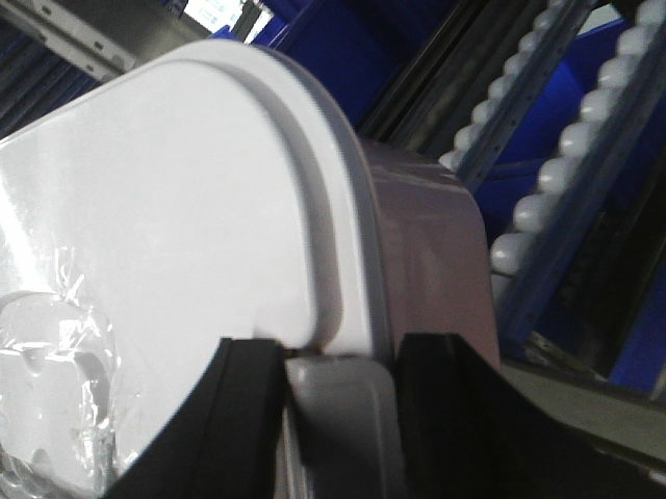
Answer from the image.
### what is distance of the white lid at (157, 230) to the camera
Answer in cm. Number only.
13.0

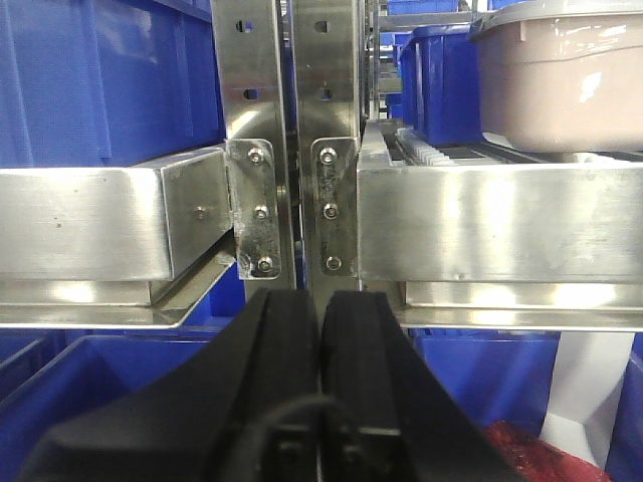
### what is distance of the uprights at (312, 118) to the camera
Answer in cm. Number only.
39.0

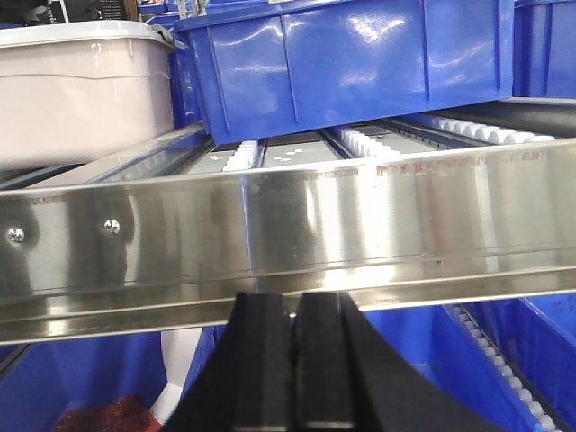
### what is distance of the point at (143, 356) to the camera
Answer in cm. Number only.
94.2

